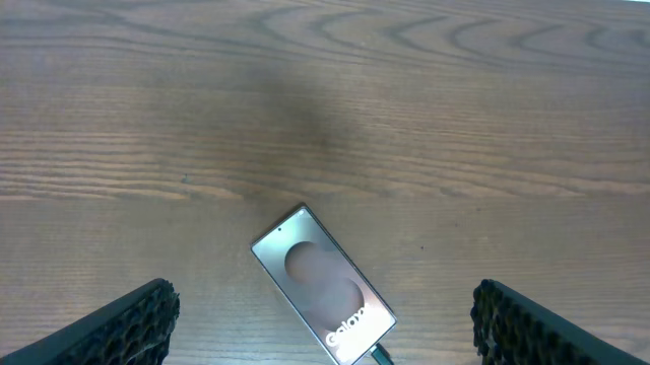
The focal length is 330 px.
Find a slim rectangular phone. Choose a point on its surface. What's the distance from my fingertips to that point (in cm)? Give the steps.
Where the fingertips would meet: at (324, 299), depth ~ 9.5 cm
Slim rectangular phone: at (346, 314), depth ~ 34.7 cm
Forward = object depth - fingertip depth = 34.7 - 9.5 = 25.2 cm
Right of the fingertips ~ 2.1 cm
Down from the fingertips ~ 10.6 cm
Total distance = sqrt(forward**2 + right**2 + down**2) = sqrt(25.2**2 + 2.1**2 + 10.6**2) = 27.4 cm
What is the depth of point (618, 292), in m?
0.402
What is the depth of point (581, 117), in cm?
47.8
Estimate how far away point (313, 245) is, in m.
0.363
